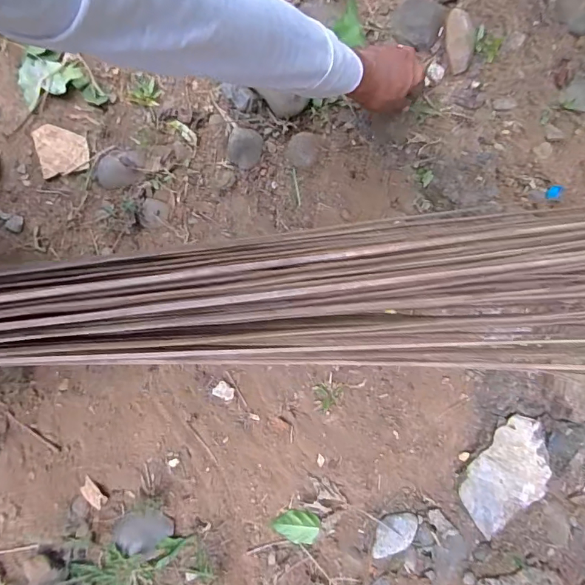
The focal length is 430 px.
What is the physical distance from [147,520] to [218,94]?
0.543m

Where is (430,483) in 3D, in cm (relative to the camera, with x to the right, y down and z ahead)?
(16.2, 22.4, 50.5)

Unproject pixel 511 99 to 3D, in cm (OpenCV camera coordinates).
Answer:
(28.6, -25.2, 56.2)

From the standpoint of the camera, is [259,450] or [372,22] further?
[372,22]

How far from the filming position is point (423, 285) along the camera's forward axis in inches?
21.32

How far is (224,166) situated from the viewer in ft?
1.877

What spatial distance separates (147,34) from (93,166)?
38.2 cm

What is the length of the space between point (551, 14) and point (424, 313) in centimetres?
43.3

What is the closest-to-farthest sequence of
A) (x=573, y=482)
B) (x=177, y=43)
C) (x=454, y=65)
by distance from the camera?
(x=177, y=43), (x=573, y=482), (x=454, y=65)

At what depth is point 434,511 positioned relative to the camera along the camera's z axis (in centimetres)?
49.1

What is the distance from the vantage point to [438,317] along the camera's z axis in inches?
21.31

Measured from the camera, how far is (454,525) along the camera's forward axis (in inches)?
19.01

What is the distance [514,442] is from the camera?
479 millimetres

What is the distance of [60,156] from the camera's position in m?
0.572

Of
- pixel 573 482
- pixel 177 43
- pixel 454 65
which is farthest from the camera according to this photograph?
pixel 454 65

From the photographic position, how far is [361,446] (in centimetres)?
51.7

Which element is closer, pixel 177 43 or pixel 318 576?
pixel 177 43

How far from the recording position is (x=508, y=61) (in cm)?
57.0

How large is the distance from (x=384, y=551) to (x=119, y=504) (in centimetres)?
30.9

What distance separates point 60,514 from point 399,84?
61.0 cm

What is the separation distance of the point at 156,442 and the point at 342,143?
448 millimetres

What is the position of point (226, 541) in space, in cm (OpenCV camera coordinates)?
(-7.6, 28.8, 50.0)

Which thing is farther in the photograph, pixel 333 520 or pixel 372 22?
pixel 372 22
